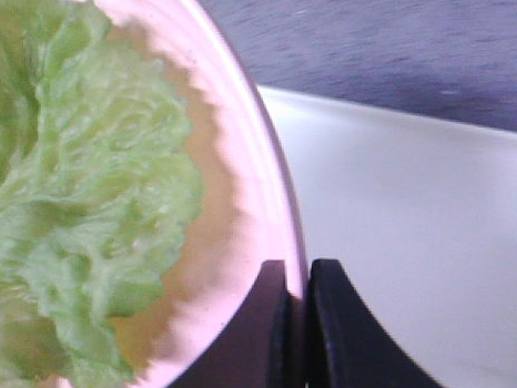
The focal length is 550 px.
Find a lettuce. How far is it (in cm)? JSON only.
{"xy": [74, 186], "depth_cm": 14.4}
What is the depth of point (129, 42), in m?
0.144
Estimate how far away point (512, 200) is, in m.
0.257
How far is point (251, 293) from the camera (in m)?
0.099
